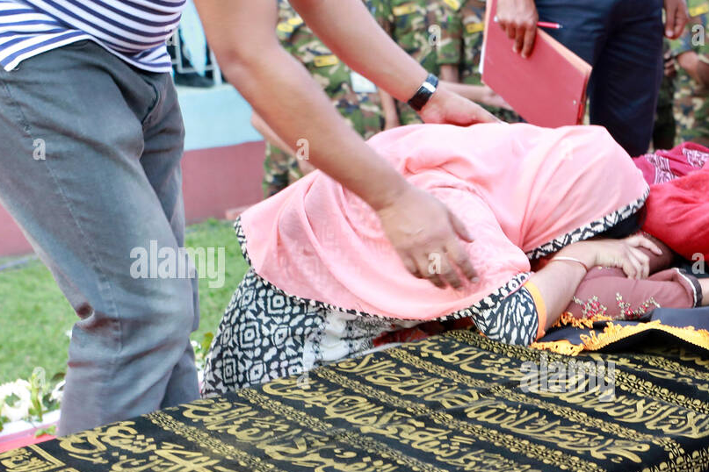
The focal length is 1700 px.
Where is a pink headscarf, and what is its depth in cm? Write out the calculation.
Location: (472, 185)
Endpoints: (252, 264), (633, 164)
Span in pixels = √((633 − 252)² + (264 − 164)²) = 394 px
Physical span ≈ 58.0 cm
Distance = focal length × physical span / span in pixels = 1700 × 58.0 / 394 = 250.3 cm
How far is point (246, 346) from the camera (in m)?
2.51
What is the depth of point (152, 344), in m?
2.25
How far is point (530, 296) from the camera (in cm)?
240.3
